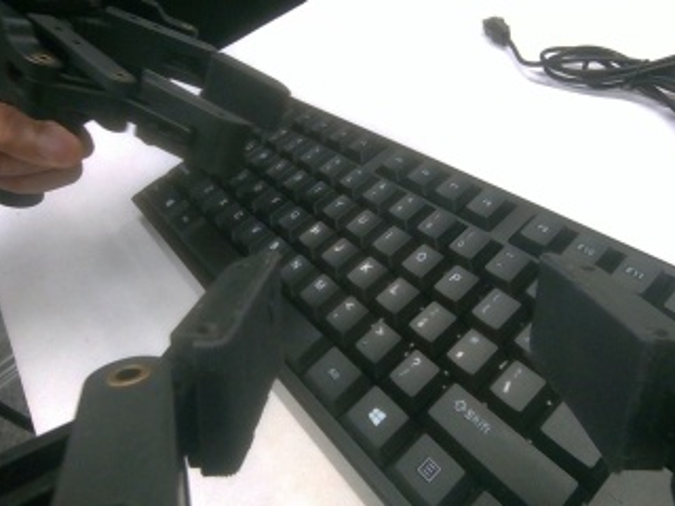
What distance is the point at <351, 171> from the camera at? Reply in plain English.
The z-distance from the camera to the point at <351, 171> is 24.8 centimeters.

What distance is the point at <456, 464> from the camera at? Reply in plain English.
The z-distance from the camera to the point at <456, 464> is 13.4 centimeters.

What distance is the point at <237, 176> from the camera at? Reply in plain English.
The z-distance from the camera to the point at <237, 176> is 27.3 centimeters.

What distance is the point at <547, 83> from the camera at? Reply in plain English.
The z-distance from the camera to the point at <547, 83> is 28.7 centimeters.

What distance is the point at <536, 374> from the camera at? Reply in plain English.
The z-distance from the camera to the point at <536, 374> is 14.6 centimeters.

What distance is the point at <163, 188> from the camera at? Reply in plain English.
The z-distance from the camera to the point at <163, 188> is 29.1 centimeters.

